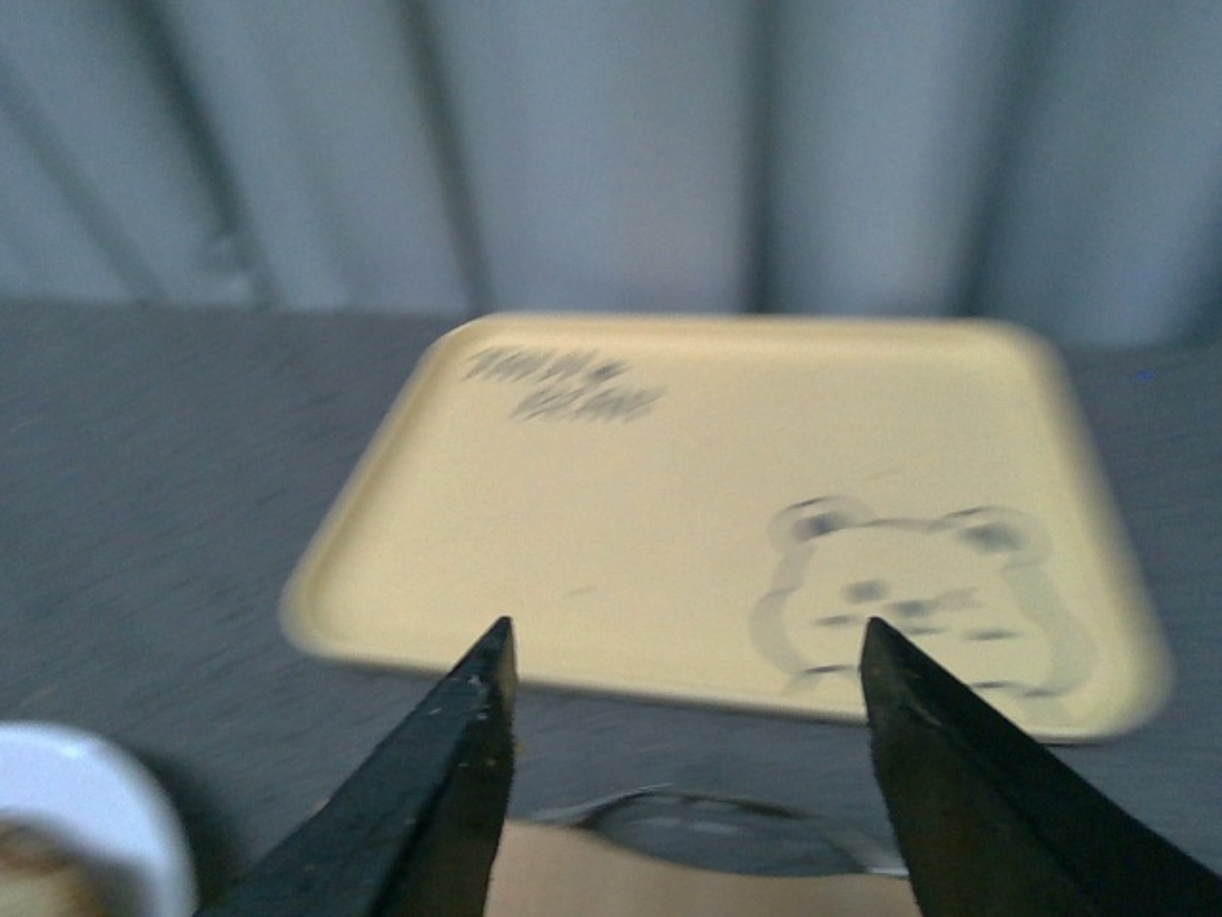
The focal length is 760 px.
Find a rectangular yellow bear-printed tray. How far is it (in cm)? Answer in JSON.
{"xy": [690, 501], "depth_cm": 33.2}
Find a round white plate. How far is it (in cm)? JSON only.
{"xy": [69, 784], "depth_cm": 24.3}
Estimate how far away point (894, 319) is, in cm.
40.9
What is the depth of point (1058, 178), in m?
0.369
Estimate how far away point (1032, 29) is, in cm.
32.9
